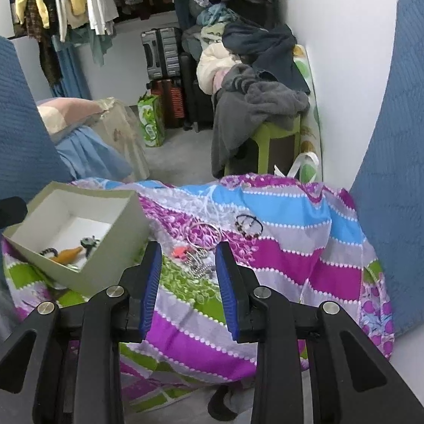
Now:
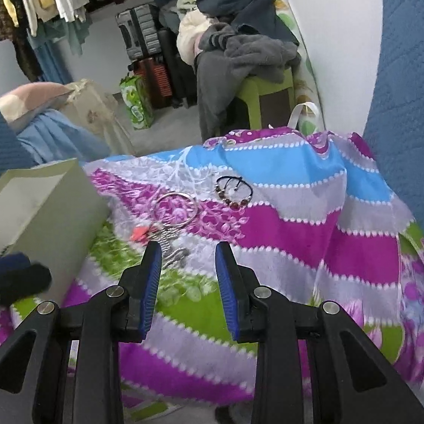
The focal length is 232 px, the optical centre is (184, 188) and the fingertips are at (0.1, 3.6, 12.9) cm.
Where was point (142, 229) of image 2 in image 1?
[180, 248]
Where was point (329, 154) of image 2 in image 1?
[321, 207]
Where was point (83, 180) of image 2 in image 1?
[137, 205]
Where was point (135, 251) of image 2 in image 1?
[175, 265]
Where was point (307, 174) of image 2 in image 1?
[303, 219]
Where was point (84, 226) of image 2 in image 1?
[134, 242]
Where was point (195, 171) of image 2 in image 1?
[219, 207]
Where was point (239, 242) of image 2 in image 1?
[251, 263]
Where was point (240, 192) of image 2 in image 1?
[254, 228]
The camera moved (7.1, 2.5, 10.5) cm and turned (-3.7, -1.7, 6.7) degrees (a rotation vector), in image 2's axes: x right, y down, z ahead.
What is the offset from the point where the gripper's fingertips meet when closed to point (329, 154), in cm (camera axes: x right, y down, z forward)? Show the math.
Same point in image 1: (321, 207)
Lens distortion: too large to triangulate
Estimated depth ≈ 26.6 cm
Right of the camera ≈ 19.5 cm
Down from the camera ≈ -4.6 cm
Offset = (right, down, depth) - fingertips = (19.5, -4.6, 26.6) - (0.1, 3.6, 12.9) = (19.4, -8.2, 13.7) cm
If I closed now, would that point be between the fingertips? no
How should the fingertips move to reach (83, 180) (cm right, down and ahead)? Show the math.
Same point in image 1: (137, 205)
Lens distortion: too large to triangulate
Estimated depth ≈ 29.7 cm
Right of the camera ≈ -13.9 cm
Down from the camera ≈ -1.2 cm
Offset = (right, down, depth) - fingertips = (-13.9, -1.2, 29.7) - (0.1, 3.6, 12.9) = (-14.0, -4.8, 16.8) cm
If I closed now, would that point be between the fingertips? no
